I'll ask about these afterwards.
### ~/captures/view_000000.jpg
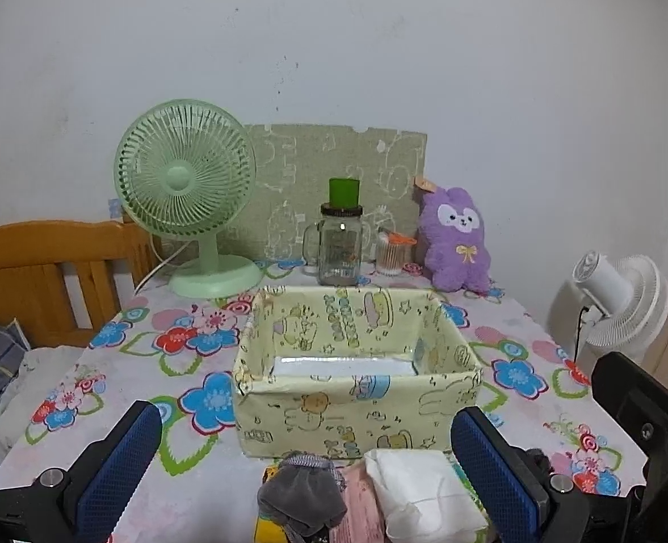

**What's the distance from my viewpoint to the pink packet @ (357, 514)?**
19.4 centimeters

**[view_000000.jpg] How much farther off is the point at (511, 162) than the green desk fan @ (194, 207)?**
23.0 centimeters

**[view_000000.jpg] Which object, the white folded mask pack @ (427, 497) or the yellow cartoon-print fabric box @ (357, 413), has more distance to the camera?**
the yellow cartoon-print fabric box

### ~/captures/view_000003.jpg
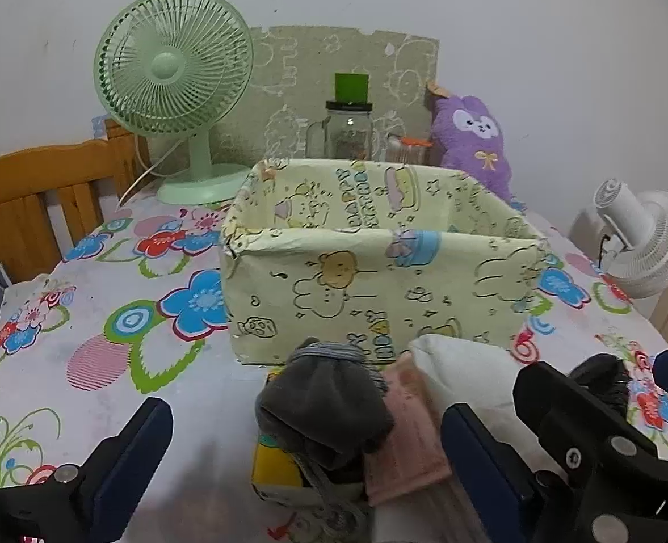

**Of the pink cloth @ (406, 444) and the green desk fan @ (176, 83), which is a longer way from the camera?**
the green desk fan

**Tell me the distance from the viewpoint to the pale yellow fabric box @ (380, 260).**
17.9 centimeters

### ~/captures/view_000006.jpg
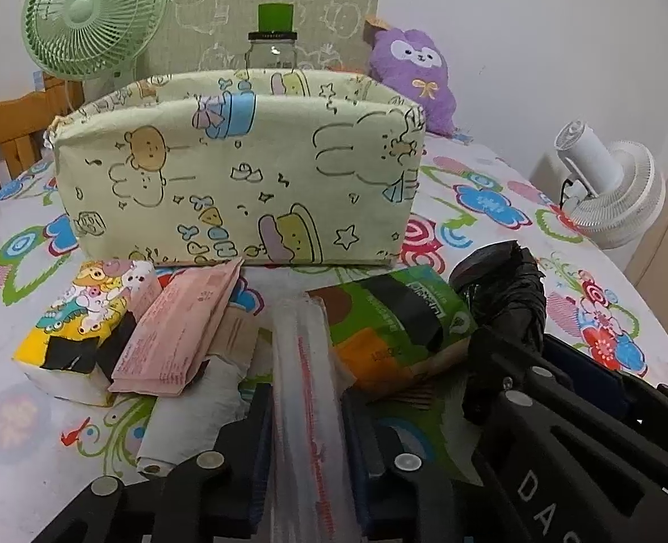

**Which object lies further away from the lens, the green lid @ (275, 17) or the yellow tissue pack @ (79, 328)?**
the green lid

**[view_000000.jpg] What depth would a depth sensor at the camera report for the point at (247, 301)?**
54.9 centimeters

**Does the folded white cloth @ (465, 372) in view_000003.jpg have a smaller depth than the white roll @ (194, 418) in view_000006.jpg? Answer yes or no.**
no

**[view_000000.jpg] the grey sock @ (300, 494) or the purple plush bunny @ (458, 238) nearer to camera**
the grey sock

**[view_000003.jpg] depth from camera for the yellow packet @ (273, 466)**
13.7 centimeters

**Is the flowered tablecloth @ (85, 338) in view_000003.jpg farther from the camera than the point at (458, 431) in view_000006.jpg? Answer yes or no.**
yes

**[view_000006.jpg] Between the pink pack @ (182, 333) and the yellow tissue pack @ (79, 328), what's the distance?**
4.8 centimeters

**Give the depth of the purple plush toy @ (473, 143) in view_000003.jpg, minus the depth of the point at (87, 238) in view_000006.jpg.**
36.6 centimeters

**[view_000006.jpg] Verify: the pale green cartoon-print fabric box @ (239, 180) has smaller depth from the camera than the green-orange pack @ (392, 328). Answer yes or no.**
no

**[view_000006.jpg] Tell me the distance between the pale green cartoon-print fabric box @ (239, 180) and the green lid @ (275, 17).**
39.6 centimeters

